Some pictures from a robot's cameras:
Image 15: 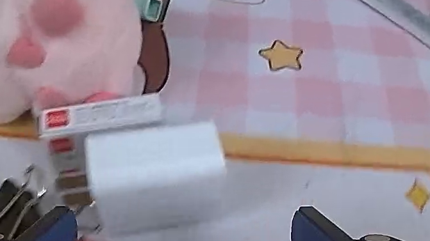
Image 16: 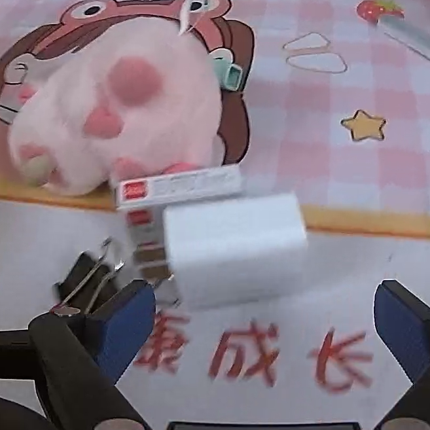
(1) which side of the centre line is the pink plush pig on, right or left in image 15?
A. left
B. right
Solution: A
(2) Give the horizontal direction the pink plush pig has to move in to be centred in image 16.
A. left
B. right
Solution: B
